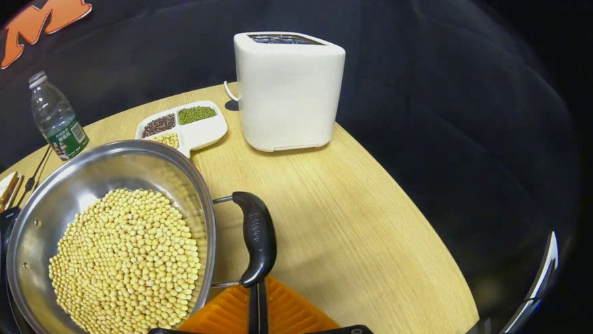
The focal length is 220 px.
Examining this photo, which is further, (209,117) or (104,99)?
(104,99)

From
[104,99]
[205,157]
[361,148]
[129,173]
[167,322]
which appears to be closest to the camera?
[167,322]

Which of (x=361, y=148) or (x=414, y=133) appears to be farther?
(x=414, y=133)

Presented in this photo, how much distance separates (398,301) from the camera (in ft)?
0.498

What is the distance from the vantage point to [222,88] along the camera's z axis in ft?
1.481

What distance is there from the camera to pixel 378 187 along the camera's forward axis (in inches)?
10.08

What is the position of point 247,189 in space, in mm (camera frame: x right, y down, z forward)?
(-54, 29, 234)

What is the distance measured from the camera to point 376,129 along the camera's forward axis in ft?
2.075

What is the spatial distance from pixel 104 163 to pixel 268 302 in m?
0.258

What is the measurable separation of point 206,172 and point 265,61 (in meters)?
0.163

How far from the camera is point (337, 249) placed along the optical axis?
7.53 inches

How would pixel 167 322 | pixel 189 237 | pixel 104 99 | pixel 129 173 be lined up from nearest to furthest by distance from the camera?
pixel 167 322 → pixel 189 237 → pixel 129 173 → pixel 104 99

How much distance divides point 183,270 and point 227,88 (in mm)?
408

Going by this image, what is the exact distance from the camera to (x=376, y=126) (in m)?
0.627

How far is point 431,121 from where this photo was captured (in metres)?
0.491

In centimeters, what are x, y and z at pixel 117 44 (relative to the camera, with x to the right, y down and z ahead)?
(-40.6, -36.7, 30.4)

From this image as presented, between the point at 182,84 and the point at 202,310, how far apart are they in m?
0.602

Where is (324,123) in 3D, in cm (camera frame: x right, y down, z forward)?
(3.6, -6.0, 26.0)

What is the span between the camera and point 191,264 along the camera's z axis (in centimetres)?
15.6

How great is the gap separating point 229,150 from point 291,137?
0.089 metres

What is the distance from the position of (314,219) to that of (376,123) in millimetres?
513

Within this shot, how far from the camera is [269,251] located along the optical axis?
0.122m

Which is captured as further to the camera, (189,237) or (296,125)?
(296,125)
